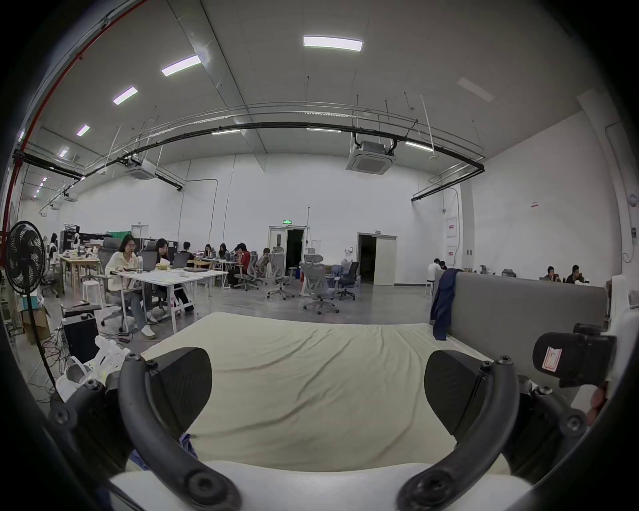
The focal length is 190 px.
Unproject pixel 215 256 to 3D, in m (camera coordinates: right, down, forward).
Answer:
(-3.545, 0.004, 5.851)

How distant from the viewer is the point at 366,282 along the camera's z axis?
7829 millimetres

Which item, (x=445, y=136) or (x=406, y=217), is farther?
(x=406, y=217)

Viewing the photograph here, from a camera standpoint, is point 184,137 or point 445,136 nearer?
point 184,137

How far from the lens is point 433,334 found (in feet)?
3.955

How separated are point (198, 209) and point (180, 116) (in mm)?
4271

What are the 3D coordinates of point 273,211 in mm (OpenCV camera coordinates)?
(-1871, -1831, 7348)

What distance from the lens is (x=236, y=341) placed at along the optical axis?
1020 mm

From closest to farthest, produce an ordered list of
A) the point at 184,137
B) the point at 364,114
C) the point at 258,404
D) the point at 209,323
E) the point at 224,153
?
1. the point at 258,404
2. the point at 209,323
3. the point at 184,137
4. the point at 364,114
5. the point at 224,153

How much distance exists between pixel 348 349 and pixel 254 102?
6090 mm

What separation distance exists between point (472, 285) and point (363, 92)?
199.84 inches

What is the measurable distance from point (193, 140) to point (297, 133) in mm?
4345

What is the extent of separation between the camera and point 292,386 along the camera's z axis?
67.8cm

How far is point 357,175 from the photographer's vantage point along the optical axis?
7471 millimetres

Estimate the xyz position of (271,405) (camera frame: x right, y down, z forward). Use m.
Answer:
(-0.177, 0.549, 0.544)

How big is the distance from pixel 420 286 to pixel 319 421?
8.297 meters

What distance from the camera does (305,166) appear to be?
291.73 inches

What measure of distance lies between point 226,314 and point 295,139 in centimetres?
690.6

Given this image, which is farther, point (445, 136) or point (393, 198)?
point (393, 198)

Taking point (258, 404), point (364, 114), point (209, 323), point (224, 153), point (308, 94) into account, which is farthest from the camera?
point (224, 153)

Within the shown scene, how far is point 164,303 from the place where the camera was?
2.211 meters

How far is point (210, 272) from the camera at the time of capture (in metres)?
2.083

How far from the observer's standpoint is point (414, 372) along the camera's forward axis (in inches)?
30.35
